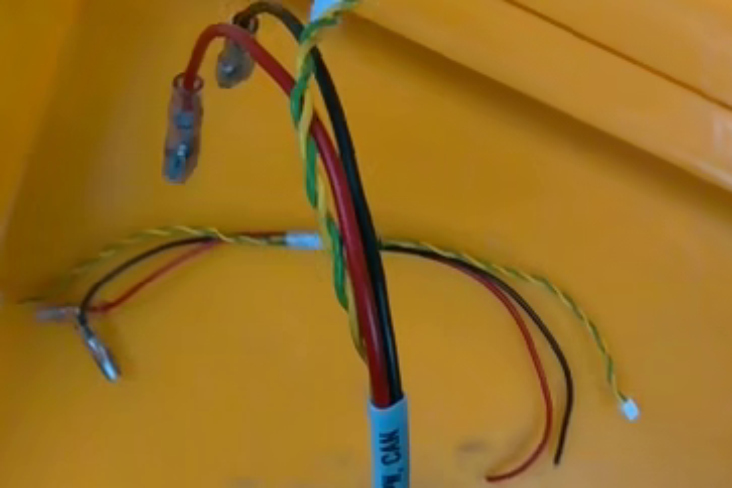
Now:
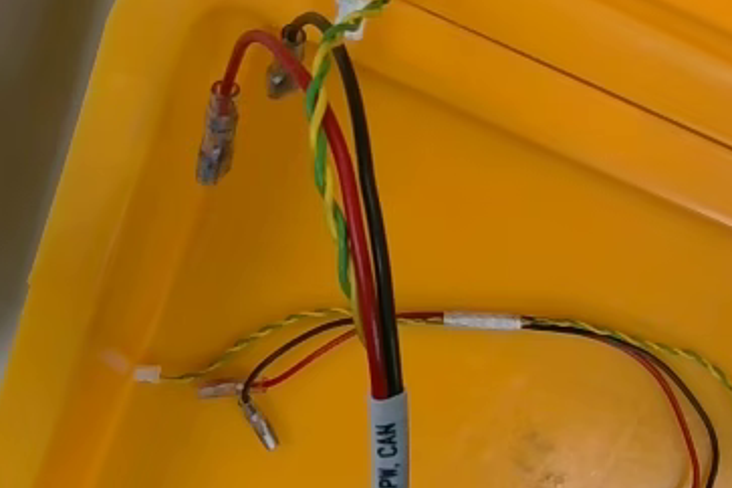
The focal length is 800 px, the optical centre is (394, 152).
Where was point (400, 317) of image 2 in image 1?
[242, 236]
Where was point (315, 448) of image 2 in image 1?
[159, 380]
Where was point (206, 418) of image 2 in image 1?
[47, 346]
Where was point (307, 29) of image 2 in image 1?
moved
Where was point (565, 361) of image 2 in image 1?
[411, 286]
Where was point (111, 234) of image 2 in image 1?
out of view
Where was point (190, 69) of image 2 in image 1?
out of view
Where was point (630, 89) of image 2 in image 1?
out of view
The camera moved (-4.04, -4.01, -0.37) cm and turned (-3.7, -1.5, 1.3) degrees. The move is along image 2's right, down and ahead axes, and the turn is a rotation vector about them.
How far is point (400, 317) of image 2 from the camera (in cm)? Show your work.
Match in image 1: (242, 236)
Lens distortion: small
Corrected for the turn = (242, 236) rotated by (3.7, 1.5, -1.3) degrees = (266, 187)
Disparity in x = 266 - 400 = -134 px
Pixels from centre = 266 - 394 = -128 px
Depth = (focal length * move right - pixels from centre * move ahead) / disparity = (800 * (-4.04) - (-128) * (-0.37)) / (-134) = (-3232 - 47.36) / (-134) = -3279.36 / (-134) = 24.5 cm
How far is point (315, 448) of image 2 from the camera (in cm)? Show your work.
Match in image 1: (159, 380)
Lens distortion: small
Corrected for the turn = (159, 380) rotated by (3.7, 1.5, -1.3) degrees = (190, 329)
Disparity in x = 190 - 315 = -125 px
Pixels from centre = 190 - 394 = -204 px
Depth = (focal length * move right - pixels from centre * move ahead) / disparity = (800 * (-4.04) - (-204) * (-0.37)) / (-125) = (-3232 - 75.48) / (-125) = -3307.48 / (-125) = 26.5 cm
